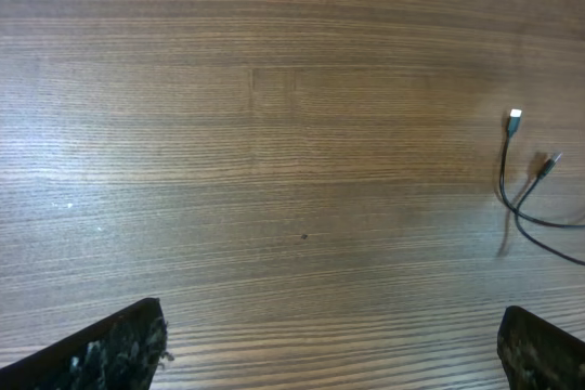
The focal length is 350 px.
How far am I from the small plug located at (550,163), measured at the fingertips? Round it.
Approximately 37 cm.
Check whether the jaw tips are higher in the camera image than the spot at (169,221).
No.
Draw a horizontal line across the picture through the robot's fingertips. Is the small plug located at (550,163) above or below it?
Above.
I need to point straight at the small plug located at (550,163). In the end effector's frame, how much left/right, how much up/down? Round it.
23 cm right, 6 cm down.
